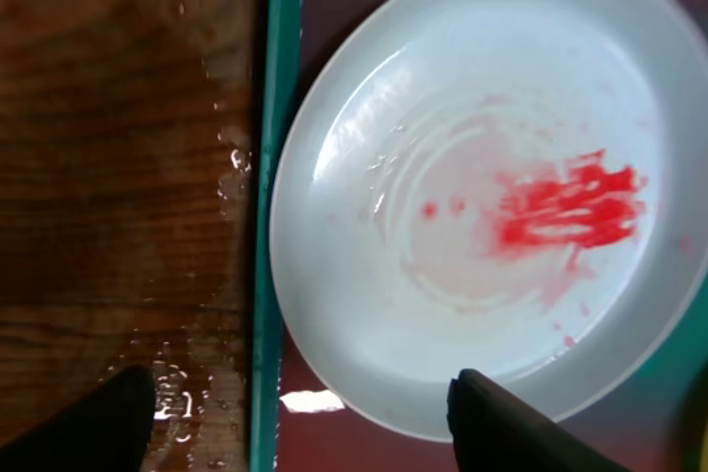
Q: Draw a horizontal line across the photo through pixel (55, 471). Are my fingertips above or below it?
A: above
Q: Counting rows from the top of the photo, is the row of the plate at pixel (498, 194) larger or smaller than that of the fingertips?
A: smaller
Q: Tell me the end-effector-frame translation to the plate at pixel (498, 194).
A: right 8.0 centimetres; up 1.2 centimetres; forward 9.2 centimetres
